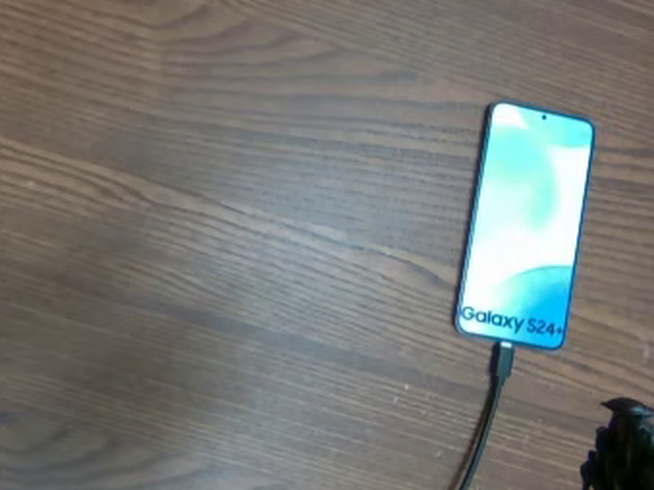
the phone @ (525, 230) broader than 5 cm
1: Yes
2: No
1: Yes
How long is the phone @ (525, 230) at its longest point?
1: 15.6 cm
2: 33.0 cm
1: 15.6 cm
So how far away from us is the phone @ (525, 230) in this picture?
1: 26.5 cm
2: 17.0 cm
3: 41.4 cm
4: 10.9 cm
3: 41.4 cm
